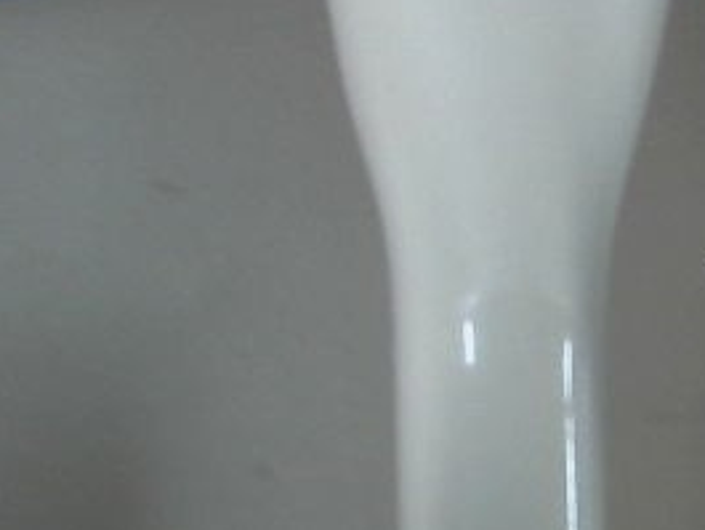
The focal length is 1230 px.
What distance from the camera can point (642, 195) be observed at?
41.5 cm

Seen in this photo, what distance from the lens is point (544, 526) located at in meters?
0.134

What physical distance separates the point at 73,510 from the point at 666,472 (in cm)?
21.6

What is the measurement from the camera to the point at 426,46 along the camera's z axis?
5.28 inches

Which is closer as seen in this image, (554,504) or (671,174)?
(554,504)

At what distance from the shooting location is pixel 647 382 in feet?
1.418

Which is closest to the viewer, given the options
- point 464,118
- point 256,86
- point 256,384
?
point 464,118

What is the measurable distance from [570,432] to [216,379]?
30.7 cm

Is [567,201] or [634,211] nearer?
[567,201]

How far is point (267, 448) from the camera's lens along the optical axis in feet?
1.441

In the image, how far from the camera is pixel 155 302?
1.396ft

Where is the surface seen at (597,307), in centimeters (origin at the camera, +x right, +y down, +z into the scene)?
(2.8, 0.5, 13.8)

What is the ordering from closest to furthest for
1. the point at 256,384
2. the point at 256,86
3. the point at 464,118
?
the point at 464,118 → the point at 256,86 → the point at 256,384

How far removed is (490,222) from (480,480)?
0.094ft

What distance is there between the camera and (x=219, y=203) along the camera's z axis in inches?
16.40

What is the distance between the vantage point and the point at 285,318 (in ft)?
1.401

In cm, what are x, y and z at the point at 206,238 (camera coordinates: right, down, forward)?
(-4.9, -0.9, 42.0)

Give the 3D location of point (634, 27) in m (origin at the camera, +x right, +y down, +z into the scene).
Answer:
(0.031, -0.026, 0.136)

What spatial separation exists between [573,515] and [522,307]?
2.4 cm

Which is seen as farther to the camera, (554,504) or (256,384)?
(256,384)

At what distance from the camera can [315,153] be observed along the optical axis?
0.412 meters
